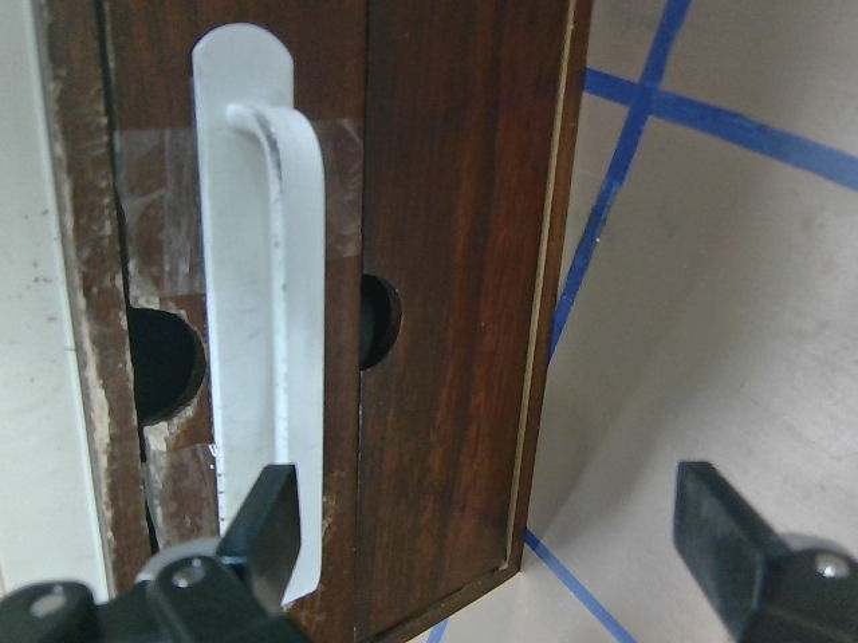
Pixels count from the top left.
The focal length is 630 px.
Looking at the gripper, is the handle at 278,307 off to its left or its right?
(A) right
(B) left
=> (B) left
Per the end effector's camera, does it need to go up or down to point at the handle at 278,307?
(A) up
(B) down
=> (A) up
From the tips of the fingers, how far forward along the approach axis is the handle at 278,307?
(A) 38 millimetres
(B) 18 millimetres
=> (B) 18 millimetres
